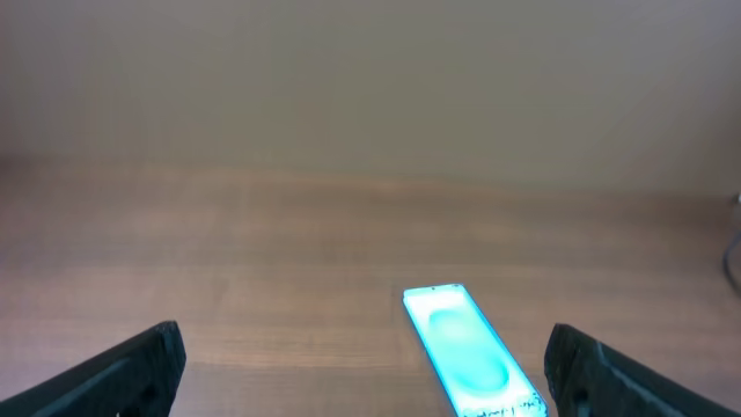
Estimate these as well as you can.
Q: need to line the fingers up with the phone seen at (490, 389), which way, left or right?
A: right
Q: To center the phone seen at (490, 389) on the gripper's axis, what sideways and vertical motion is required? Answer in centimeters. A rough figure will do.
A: right 9 centimeters, down 18 centimeters
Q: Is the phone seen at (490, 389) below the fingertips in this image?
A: yes
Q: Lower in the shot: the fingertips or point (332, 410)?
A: point (332, 410)
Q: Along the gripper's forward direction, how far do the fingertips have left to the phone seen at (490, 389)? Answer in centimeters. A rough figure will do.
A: ~12 centimeters
